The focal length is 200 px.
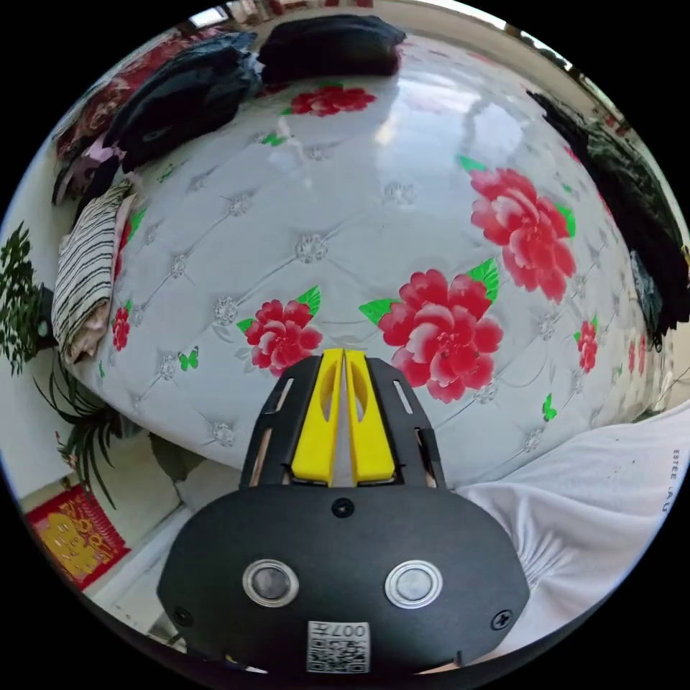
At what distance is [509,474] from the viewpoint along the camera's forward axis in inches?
7.03

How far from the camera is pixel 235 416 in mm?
198

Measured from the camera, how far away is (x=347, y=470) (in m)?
0.194

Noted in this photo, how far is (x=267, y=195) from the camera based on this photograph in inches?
7.50

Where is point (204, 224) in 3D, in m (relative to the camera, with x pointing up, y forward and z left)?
(0.168, 0.198, 0.190)

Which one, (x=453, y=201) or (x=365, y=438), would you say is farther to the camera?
(x=453, y=201)

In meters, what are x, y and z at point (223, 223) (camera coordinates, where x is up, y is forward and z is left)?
(0.159, 0.196, 0.155)

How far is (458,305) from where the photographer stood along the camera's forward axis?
18.3cm

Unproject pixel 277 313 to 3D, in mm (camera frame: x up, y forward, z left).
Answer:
(38, 196, 71)

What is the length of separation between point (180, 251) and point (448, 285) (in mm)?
340

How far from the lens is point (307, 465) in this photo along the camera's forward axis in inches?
2.44

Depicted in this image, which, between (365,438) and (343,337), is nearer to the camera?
(365,438)

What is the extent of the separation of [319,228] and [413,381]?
183 millimetres

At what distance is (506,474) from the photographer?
0.589 ft

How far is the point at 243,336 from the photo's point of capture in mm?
199

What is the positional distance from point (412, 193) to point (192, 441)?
1.342 feet

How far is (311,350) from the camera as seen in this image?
19.5 centimetres

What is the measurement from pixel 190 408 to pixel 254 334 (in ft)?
0.443

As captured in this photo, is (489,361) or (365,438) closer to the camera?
(365,438)

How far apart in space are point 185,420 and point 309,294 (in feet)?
0.754

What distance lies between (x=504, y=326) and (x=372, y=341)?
0.486 feet
